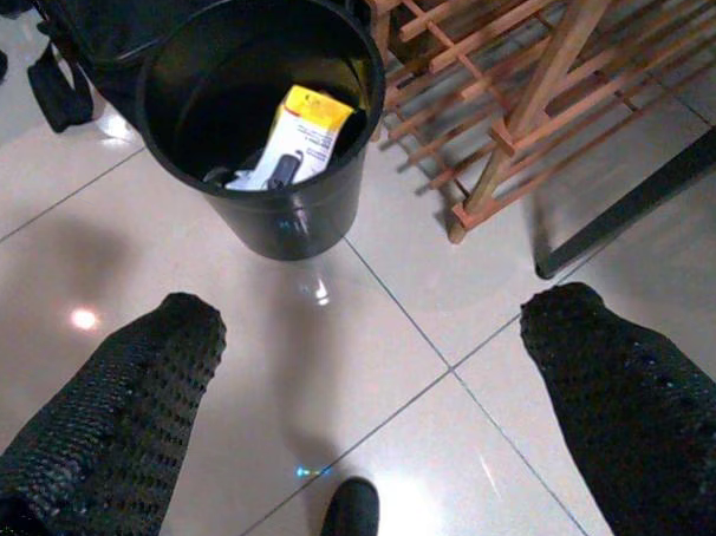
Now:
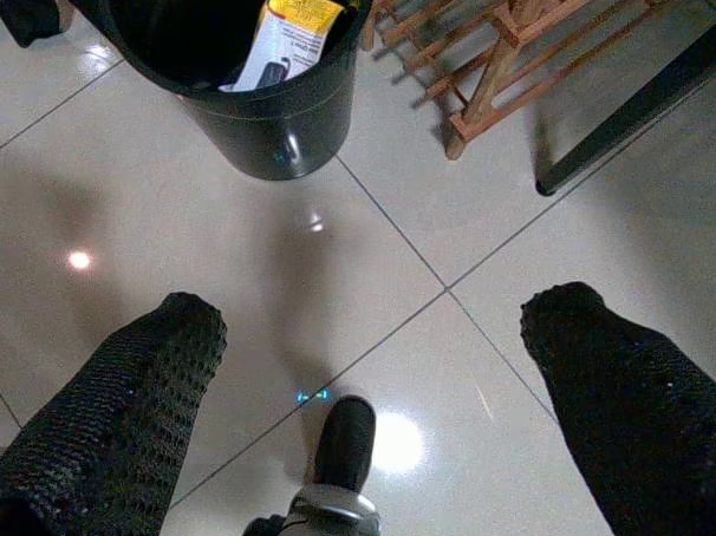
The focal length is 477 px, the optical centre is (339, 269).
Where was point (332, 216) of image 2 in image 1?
[339, 294]
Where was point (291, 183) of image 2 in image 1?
[300, 262]
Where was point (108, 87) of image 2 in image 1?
[132, 169]
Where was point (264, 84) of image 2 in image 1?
[279, 173]
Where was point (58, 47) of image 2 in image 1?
[89, 133]
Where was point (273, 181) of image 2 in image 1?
[283, 260]
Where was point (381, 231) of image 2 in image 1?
[386, 311]
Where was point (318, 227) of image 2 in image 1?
[325, 303]
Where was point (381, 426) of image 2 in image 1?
[384, 510]
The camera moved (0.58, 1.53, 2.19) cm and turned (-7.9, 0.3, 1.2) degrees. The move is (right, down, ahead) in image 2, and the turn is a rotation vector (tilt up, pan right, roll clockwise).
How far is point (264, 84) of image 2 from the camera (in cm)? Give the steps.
Match in image 1: (279, 173)
Lens distortion: small
Without the rotation = (279, 173) rotated by (7.9, -0.3, -1.2) degrees = (271, 103)
Disparity in y = 103 − 84 = 19 px
Pixels from centre = 103 − 269 = -166 px
Depth = (focal length × move down − pixels from centre × move ahead) ÷ disparity = (477 × 1.53 − (-166) × 2.19) ÷ 19 = (729.81 − (-363.54)) ÷ 19 = 1093.35 ÷ 19 = 57.5 cm
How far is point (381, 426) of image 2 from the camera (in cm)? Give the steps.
Match in image 1: (384, 510)
Lens distortion: small
Without the rotation = (384, 510) rotated by (7.9, -0.3, -1.2) degrees = (383, 431)
Disparity in y = 431 − 426 = 5 px, too small to triangulate
Estimated depth ≈ 60.8 cm
